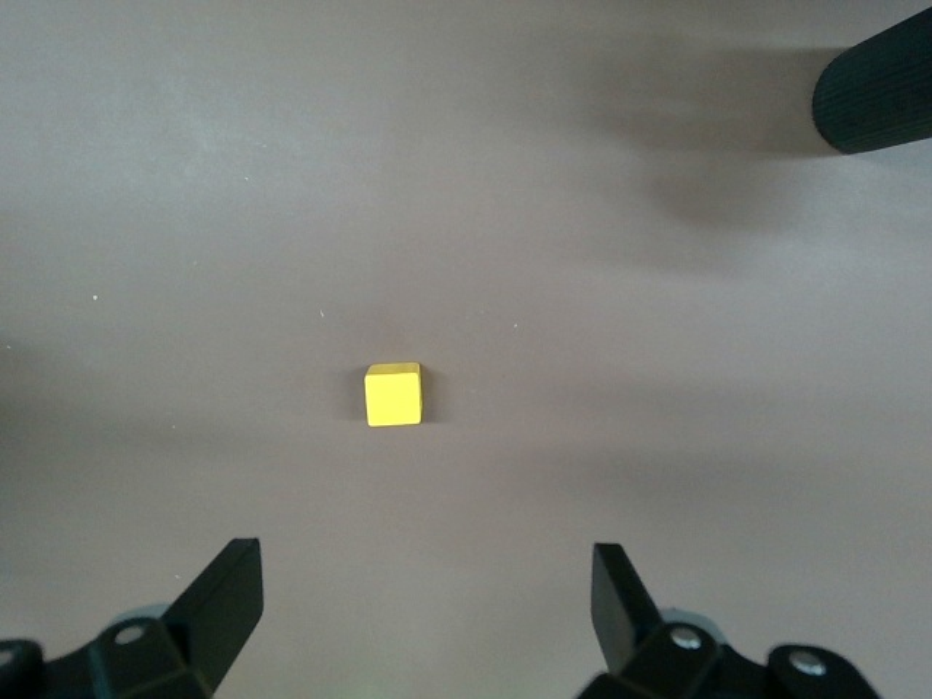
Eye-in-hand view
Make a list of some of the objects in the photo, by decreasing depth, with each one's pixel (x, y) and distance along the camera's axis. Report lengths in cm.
1. yellow cube: [393, 395]; 52.1 cm
2. dark ribbed cylinder: [877, 93]; 43.3 cm

